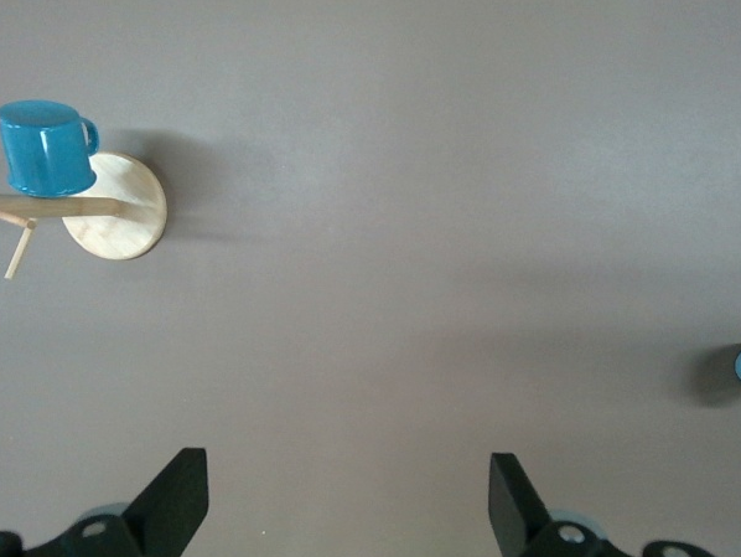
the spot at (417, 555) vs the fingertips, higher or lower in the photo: lower
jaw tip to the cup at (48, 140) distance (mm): 449
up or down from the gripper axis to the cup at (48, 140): up
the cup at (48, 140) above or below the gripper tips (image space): above
